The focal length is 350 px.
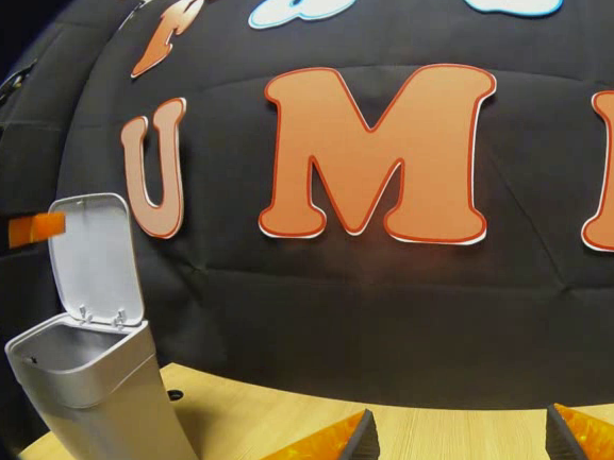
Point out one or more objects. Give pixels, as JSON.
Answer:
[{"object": "bin", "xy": [96, 396]}]

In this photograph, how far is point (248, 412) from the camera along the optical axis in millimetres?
584

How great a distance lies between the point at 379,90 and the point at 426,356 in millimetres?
487

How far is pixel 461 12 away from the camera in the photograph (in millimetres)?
415

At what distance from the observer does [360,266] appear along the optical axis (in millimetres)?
510

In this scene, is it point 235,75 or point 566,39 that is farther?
point 235,75

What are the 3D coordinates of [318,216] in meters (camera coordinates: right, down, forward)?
(0.017, -0.023, 0.521)

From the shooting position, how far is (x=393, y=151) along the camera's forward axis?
0.46 m

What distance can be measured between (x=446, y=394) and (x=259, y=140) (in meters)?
0.60

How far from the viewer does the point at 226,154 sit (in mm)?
591

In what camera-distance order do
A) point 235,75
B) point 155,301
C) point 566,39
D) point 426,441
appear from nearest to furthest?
1. point 566,39
2. point 426,441
3. point 235,75
4. point 155,301

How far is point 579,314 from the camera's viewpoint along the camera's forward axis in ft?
1.24

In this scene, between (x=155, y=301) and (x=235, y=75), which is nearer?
(x=235, y=75)

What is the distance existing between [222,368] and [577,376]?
737 mm

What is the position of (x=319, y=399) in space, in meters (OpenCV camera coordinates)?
(-0.001, 0.383, 0.617)

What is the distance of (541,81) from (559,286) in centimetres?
36.1

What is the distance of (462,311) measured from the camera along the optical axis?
1.503 ft

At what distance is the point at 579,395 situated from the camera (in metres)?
0.40
